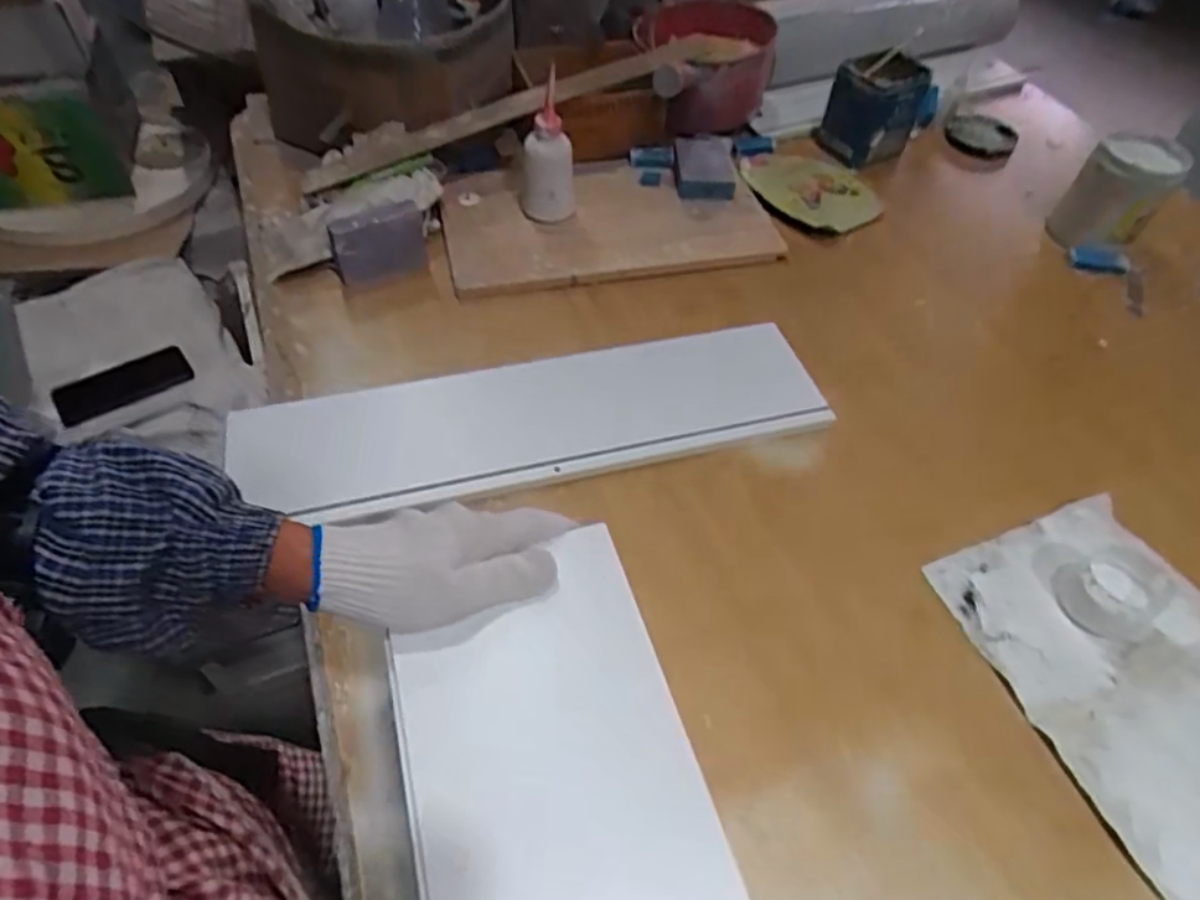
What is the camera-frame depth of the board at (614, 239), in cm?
86.2
